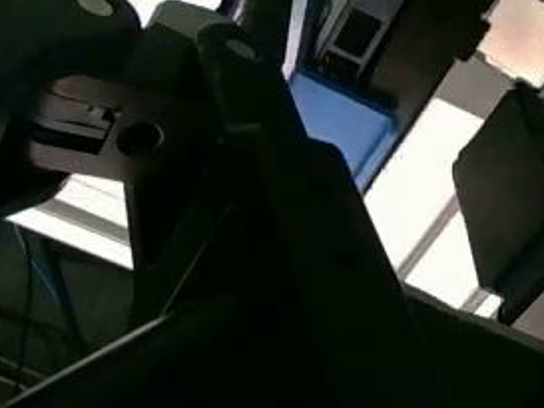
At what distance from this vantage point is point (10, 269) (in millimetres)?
1516

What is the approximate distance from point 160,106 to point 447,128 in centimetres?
23.8

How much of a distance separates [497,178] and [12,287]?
59.32 inches

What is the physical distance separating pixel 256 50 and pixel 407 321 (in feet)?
0.161

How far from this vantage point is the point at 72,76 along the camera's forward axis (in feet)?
0.310

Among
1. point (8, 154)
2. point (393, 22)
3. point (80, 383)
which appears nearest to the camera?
point (80, 383)

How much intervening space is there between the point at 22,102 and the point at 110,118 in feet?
0.041

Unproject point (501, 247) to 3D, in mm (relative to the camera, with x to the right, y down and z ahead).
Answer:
(38, 7, 130)

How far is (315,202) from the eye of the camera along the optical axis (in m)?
0.086

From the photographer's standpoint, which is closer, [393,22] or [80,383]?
[80,383]

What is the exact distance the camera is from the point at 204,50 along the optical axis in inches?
4.19

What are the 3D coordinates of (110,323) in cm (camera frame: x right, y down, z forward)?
(-30.5, 22.4, 158.1)

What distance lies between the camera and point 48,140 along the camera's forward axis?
99 mm

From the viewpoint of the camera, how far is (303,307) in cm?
7.4

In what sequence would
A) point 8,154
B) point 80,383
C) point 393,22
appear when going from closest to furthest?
point 80,383 < point 8,154 < point 393,22

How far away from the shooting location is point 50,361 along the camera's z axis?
5.435ft

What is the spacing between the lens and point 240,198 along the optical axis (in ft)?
0.293

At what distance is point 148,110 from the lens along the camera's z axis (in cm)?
10.0

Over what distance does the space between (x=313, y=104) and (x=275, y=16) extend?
0.017m

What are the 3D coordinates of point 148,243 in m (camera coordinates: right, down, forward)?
(-0.016, 0.005, 0.106)

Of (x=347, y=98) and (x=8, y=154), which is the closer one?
(x=8, y=154)

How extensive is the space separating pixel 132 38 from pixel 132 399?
0.166ft
